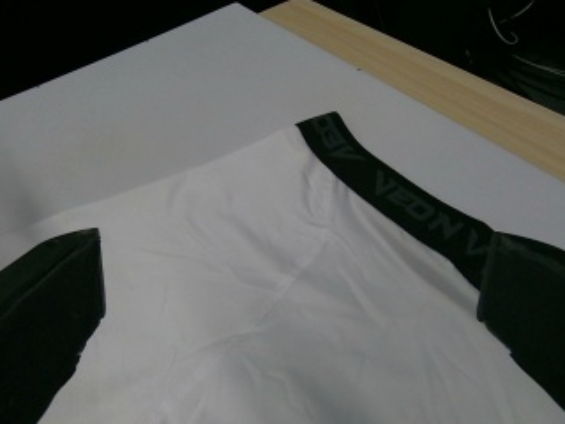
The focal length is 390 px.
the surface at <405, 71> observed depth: 40 centimetres.
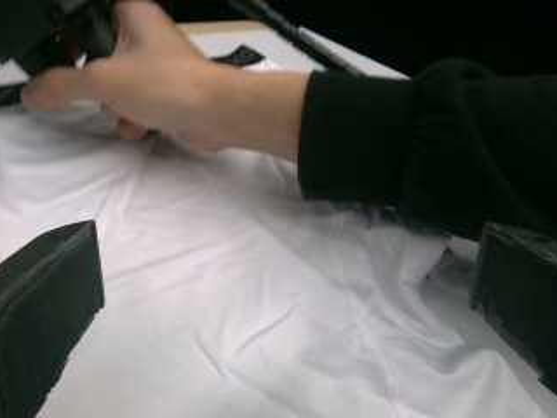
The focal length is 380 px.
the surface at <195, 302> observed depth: 18 centimetres.
